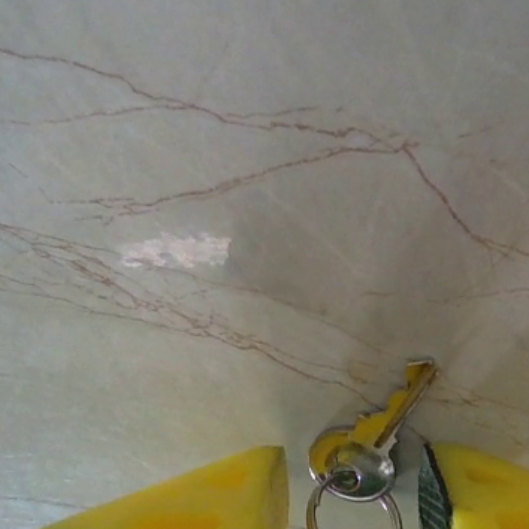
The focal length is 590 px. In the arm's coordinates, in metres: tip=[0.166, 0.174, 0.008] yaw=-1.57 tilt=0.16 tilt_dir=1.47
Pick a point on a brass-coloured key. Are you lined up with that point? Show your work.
Brass-coloured key: at (389, 417)
Spot straight below the gripper: (353, 475)
Offset right in the picture ≈ 0.006 m
Offset up in the picture ≈ 0.012 m
Picture right, in the arm's axes = (cos(yaw), sin(yaw)) = (cos(-1.57), sin(-1.57)) = (0.001, -1.000)
Picture up, in the arm's axes = (-sin(yaw), cos(yaw)) = (1.000, 0.001)
Move = offset right × picture right + offset up × picture up = 0.006 × (0.001, -1.000) + 0.012 × (1.000, 0.001) = (0.012, -0.006) m
Target = tip + move = (0.166, 0.174) + (0.012, -0.006) = (0.178, 0.168) m
Length of the move = √(0.012² + (-0.006)²) = 0.013 m
Lined up (within 0.02 m)? 0.013 < 0.02, so yes
